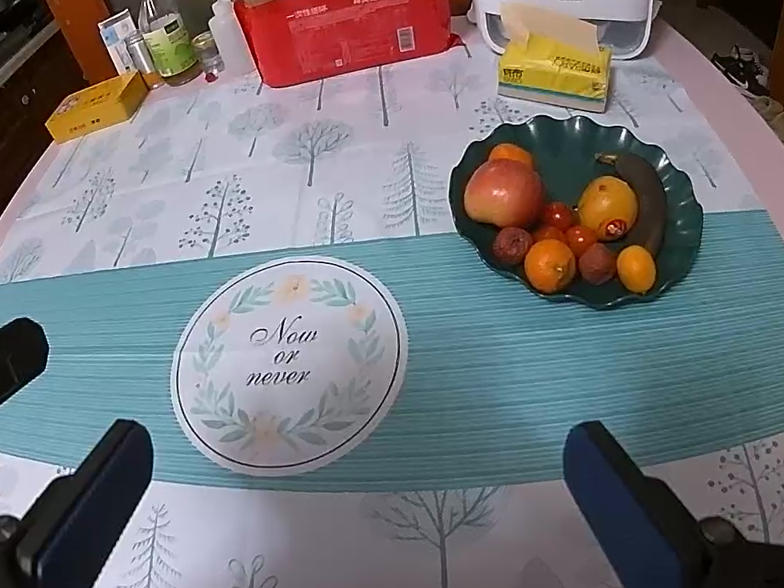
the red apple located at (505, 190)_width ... 2.6 inches
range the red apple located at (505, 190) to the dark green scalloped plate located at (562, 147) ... 5.8 inches
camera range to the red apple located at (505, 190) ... 14.9 inches
